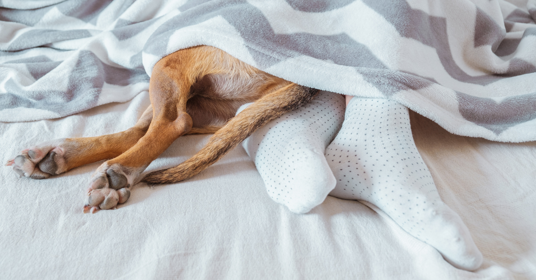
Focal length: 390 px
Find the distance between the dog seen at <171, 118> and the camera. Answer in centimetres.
61.5
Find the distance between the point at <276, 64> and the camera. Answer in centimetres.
57.2
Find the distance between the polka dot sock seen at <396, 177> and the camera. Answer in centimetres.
46.4
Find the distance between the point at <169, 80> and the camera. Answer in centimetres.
62.1
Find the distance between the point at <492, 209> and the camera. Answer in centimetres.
49.0
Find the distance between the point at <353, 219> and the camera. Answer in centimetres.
47.9
